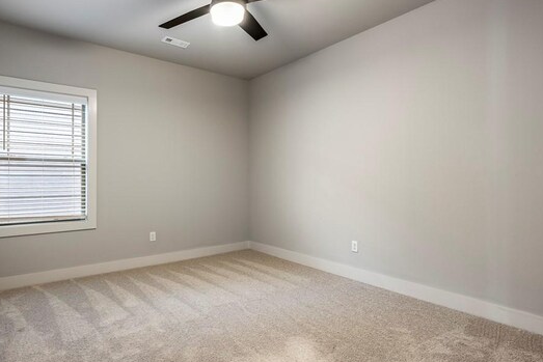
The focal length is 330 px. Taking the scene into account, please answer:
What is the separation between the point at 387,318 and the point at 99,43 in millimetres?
4098

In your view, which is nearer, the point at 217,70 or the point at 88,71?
the point at 88,71

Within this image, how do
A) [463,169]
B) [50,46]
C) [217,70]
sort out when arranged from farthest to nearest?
[217,70], [50,46], [463,169]

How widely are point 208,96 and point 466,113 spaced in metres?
3.26

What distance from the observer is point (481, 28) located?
280 cm

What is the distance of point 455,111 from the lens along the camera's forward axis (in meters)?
2.95

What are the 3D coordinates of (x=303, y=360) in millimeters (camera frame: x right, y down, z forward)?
(190, 1096, 2032)

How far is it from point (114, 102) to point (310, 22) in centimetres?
245

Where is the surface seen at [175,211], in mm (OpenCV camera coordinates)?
(-1320, 412, 4435)

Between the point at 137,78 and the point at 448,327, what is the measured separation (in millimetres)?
4141

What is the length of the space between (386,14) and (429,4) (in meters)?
0.36

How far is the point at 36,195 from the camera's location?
11.1ft

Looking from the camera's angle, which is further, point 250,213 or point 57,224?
point 250,213

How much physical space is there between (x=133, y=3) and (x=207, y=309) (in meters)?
2.78

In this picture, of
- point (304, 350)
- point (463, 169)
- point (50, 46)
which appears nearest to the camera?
point (304, 350)

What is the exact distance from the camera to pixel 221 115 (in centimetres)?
494

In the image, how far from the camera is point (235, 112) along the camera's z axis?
5101 millimetres

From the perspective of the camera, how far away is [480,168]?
280cm

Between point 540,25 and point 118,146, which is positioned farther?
point 118,146

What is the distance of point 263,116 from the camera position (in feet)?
16.4

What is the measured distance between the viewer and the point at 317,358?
81.2 inches

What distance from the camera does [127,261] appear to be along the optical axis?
396 cm

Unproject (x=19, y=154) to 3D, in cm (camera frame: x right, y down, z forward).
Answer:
(-265, -28, 327)
